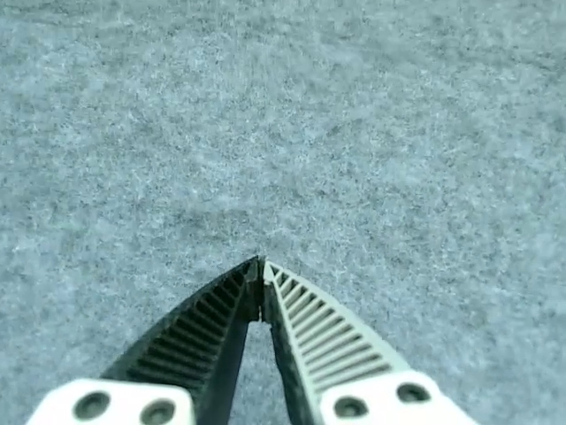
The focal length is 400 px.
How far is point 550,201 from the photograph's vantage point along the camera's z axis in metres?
0.157

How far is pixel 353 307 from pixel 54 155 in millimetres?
128

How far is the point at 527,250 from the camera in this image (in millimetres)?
152

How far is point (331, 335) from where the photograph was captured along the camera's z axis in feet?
0.300

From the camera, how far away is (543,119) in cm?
16.4

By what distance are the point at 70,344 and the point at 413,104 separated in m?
0.158

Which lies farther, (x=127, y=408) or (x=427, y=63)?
(x=427, y=63)

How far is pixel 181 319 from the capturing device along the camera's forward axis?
99 millimetres

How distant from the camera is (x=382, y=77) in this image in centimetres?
16.4

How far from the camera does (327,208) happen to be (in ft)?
0.501

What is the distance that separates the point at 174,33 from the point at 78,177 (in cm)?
7.1

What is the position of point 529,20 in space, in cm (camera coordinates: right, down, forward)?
(10.7, -8.4, 17.4)

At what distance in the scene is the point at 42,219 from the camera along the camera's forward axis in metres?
0.151

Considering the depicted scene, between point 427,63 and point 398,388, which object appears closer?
point 398,388

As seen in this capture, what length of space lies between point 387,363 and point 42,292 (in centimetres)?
12.6

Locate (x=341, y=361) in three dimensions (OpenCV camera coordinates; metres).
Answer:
(0.012, 0.031, 0.084)

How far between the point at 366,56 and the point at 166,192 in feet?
0.323

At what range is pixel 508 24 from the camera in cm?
17.3

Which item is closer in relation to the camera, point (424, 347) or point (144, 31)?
point (424, 347)

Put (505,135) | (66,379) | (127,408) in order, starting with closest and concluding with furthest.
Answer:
(127,408) < (66,379) < (505,135)

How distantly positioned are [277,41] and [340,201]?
0.073 meters

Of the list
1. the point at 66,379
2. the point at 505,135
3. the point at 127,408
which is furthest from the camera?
the point at 505,135

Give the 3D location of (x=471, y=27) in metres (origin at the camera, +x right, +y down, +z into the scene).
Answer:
(0.080, -0.079, 0.171)
